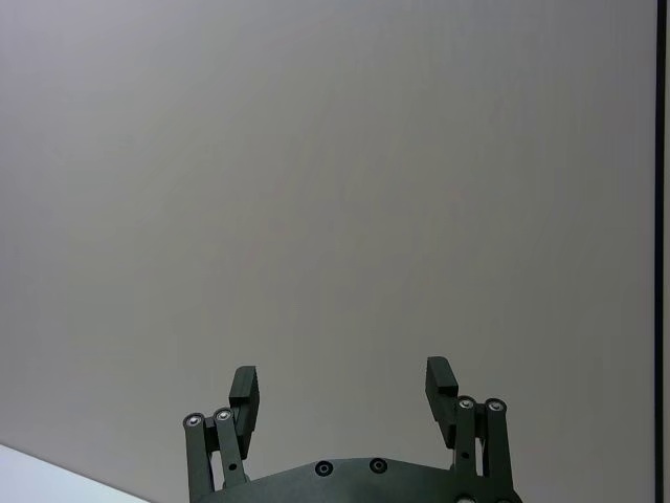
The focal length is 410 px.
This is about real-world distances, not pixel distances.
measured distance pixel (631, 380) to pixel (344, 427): 205 mm.
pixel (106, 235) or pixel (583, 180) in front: Pixel (583, 180).
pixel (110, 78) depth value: 408 mm.
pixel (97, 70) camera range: 416 mm.
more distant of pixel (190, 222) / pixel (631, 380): Pixel (190, 222).
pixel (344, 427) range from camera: 340 mm.
